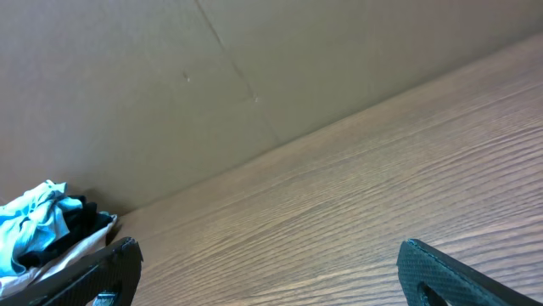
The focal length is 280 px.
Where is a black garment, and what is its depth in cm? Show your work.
Pixel: (86, 222)
Opposite edges: (40, 266), (95, 204)
Span in the image = √((95 - 40)² + (266 - 204)²) = 83 px
True span ≈ 17.6 cm
Depth = focal length × true span / span in the image = 280 × 17.6 / 83 = 59.4 cm
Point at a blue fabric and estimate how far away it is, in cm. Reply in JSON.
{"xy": [32, 224], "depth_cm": 53.5}
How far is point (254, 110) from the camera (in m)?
0.61
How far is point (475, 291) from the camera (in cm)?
6.1
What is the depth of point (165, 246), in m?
0.53
